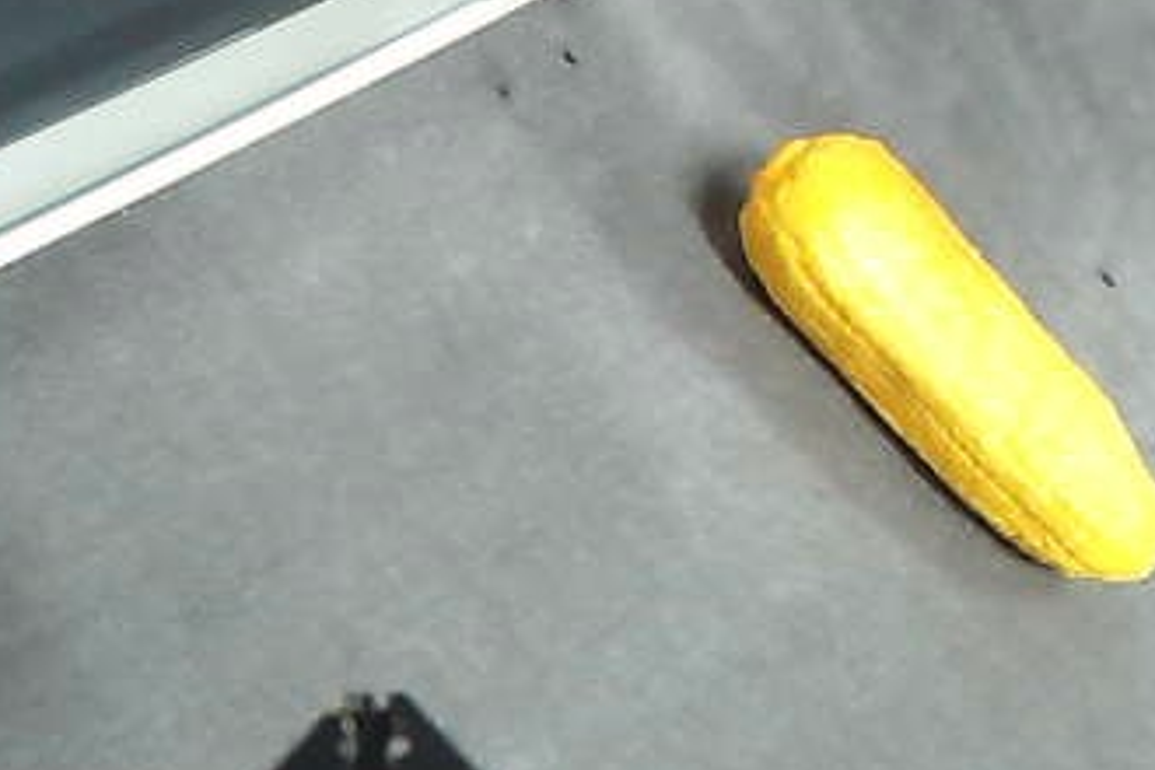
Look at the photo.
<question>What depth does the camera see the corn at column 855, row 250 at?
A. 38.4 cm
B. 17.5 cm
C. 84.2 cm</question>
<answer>A</answer>
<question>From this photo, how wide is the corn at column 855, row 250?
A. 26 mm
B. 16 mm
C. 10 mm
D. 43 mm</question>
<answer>D</answer>
